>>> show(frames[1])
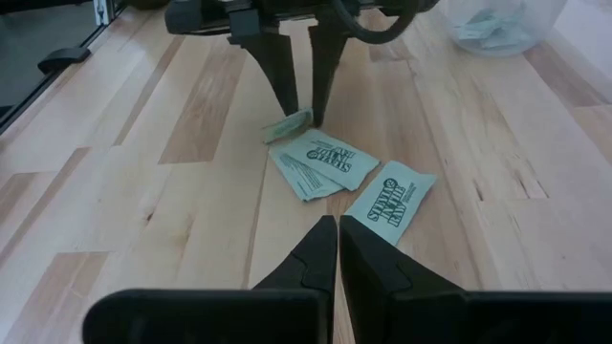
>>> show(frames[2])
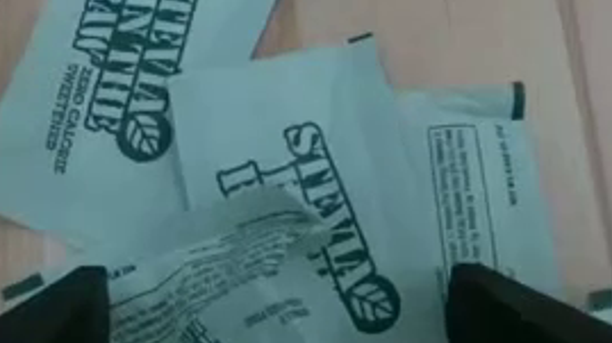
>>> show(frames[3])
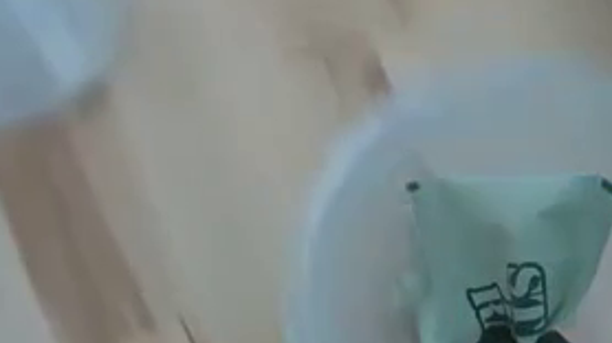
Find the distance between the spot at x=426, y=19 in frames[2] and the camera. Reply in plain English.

The spot at x=426, y=19 in frames[2] sits about 128 millimeters away.

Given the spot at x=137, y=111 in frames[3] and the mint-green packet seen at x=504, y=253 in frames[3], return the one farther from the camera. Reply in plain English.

The spot at x=137, y=111 in frames[3].

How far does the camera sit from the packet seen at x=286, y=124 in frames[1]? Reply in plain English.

It's about 248 millimeters away.

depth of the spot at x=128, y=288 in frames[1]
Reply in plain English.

Approximately 177 millimeters.

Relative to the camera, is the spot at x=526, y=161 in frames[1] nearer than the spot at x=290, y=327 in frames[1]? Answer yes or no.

no

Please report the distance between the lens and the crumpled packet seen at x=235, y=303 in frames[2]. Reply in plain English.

It's about 112 millimeters away.

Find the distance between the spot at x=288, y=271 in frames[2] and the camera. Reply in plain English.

Its depth is about 114 millimeters.

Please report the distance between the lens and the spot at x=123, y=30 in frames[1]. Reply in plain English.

Close to 432 millimeters.

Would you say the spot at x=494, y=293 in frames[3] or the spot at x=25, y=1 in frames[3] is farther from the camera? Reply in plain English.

I'd go with the spot at x=25, y=1 in frames[3].

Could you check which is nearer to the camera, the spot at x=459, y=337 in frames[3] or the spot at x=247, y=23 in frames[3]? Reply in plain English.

The spot at x=459, y=337 in frames[3] sits closer.

